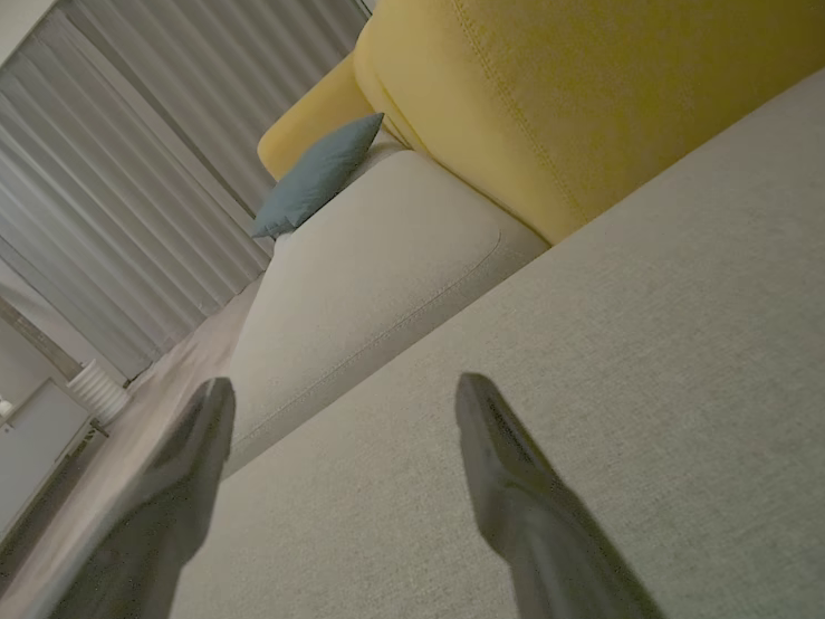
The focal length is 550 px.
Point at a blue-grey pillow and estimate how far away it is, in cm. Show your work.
Location: (309, 186)
Opposite edges: (262, 236), (374, 114)
Size in the image = sqrt((374 - 262)**2 + (236 - 114)**2) = 166 px
Physical size ~ 52.9 cm
Depth = focal length * physical size / size in the image = 550 * 52.9 / 166 = 175.3 cm
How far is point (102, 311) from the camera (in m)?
4.163
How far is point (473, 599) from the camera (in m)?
0.238
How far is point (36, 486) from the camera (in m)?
2.661
